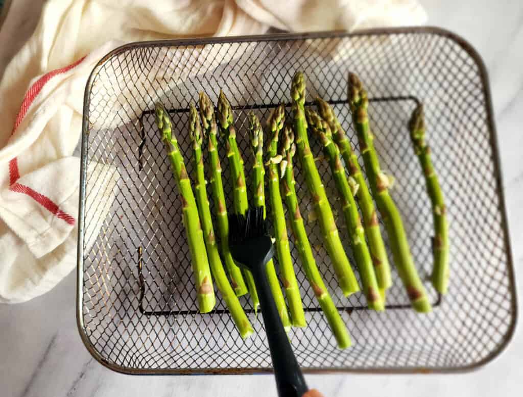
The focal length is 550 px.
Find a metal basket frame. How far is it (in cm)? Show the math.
Position in the image: (312, 309)
Opposite edges: (80, 227), (500, 196)
Span in the image = sqrt((500 - 80)**2 + (227 - 196)**2) = 421 px
Physical span ~ 31.2 cm
Depth = focal length * physical span / span in the image = 550 * 31.2 / 421 = 40.8 cm
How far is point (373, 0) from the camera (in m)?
0.42
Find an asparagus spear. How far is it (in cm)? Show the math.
Position in the image: (386, 198)
Opposite edges: (350, 73), (421, 311)
Span in the image = sqrt((421 - 350)**2 + (311 - 73)**2) = 248 px
Physical span ~ 17.4 cm
Depth = focal length * physical span / span in the image = 550 * 17.4 / 248 = 38.6 cm
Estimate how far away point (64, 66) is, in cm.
47.1
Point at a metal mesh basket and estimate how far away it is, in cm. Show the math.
Position in the image: (256, 81)
Opposite edges: (80, 209), (501, 197)
Span in the image = sqrt((501 - 80)**2 + (209 - 197)**2) = 421 px
Physical span ~ 33.3 cm
Depth = focal length * physical span / span in the image = 550 * 33.3 / 421 = 43.5 cm
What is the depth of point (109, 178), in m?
0.46
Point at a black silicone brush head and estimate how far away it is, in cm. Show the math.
Position in the image: (250, 239)
Opposite edges: (246, 211), (254, 265)
Span in the image = sqrt((254 - 246)**2 + (265 - 211)**2) = 55 px
Physical span ~ 4.1 cm
Depth = focal length * physical span / span in the image = 550 * 4.1 / 55 = 41.0 cm
